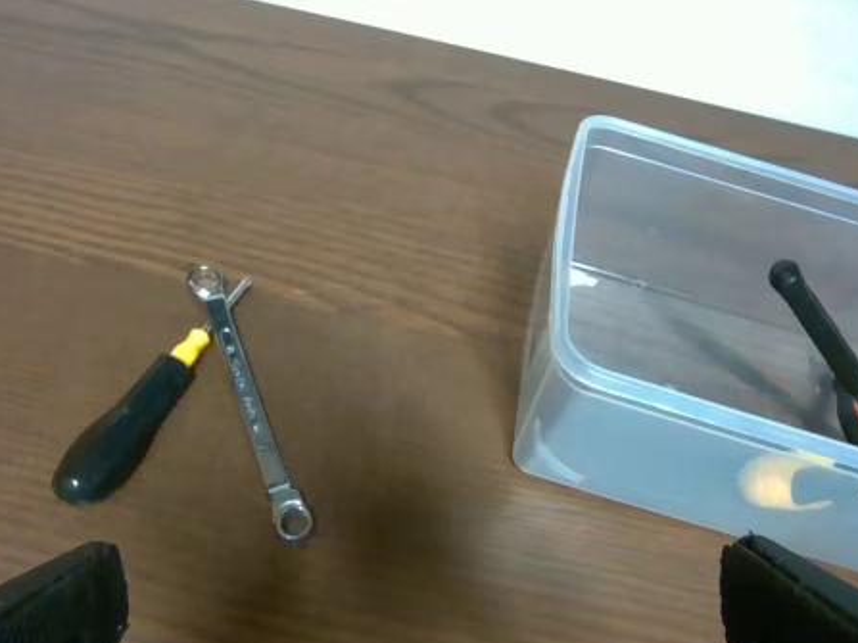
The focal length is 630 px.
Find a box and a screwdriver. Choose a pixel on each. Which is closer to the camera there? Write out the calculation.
Box: pixel (676, 415), depth ≈ 22.9 cm
Screwdriver: pixel (104, 455), depth ≈ 26.0 cm
Depths: 22.9 < 26.0
Answer: box
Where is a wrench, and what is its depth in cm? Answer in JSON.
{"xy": [292, 513], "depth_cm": 27.4}
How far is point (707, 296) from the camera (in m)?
0.409
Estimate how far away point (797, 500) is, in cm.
26.4
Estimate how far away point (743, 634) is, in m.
0.087
